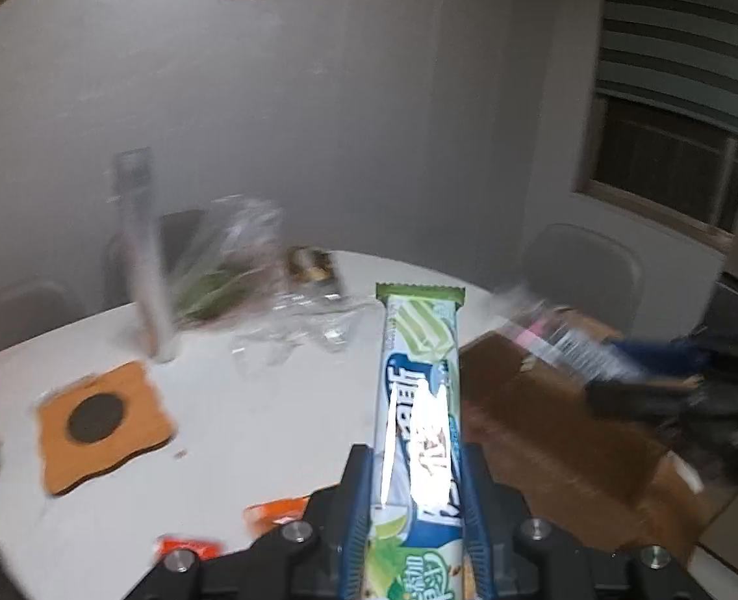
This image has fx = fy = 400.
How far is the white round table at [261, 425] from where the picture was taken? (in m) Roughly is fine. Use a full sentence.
The range from the camera to the white round table at [261, 425] is 0.43m.
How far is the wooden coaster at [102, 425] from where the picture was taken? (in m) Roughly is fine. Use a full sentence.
The range from the camera to the wooden coaster at [102, 425] is 0.39m.
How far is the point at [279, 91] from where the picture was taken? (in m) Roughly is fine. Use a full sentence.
The range from the camera to the point at [279, 91] is 1.08m.
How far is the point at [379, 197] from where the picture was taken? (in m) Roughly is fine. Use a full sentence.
The range from the camera to the point at [379, 197] is 1.48m.
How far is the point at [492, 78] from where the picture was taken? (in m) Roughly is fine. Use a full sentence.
The range from the camera to the point at [492, 78] is 1.53m.
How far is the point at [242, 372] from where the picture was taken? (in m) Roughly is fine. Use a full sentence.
The range from the camera to the point at [242, 372] is 0.52m.
